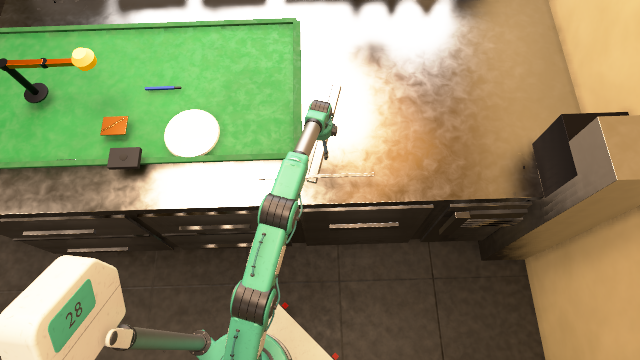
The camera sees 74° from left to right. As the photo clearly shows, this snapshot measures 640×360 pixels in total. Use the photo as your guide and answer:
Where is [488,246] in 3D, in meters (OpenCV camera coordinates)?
(1.038, 0.409, 2.631)

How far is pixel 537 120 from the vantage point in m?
2.10

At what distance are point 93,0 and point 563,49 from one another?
2599mm

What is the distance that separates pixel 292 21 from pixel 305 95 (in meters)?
0.45

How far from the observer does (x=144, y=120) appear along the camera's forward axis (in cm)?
211.5

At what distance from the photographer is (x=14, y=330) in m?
0.65

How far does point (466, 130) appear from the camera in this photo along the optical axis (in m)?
2.08

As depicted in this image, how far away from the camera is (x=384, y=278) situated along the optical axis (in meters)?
2.73

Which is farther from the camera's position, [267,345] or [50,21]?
[50,21]

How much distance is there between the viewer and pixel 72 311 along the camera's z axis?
74.1cm

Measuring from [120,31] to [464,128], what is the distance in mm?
1891

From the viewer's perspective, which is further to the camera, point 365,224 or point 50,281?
point 365,224

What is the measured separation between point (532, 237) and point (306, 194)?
1.20m

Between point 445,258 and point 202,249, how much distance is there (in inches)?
62.65

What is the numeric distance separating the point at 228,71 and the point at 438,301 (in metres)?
1.85

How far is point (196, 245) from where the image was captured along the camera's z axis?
2.64 m

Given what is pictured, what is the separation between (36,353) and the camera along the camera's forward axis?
665mm

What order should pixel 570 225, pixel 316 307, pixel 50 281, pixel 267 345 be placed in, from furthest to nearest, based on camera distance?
pixel 316 307
pixel 570 225
pixel 267 345
pixel 50 281

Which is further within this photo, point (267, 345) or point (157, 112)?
point (157, 112)

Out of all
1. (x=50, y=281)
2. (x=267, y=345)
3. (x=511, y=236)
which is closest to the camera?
(x=50, y=281)

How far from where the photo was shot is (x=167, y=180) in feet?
6.60

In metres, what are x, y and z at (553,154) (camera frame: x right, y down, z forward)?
(1.016, -0.111, 1.859)

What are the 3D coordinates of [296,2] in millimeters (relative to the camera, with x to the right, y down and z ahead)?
(-132, -998, 2403)
